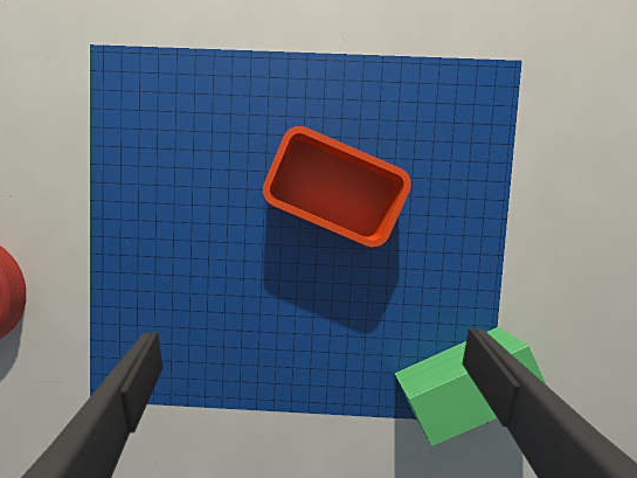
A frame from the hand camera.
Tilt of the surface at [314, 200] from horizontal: 0 deg
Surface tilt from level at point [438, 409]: 0 deg
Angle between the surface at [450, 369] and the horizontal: 90 deg
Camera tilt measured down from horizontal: 84 deg
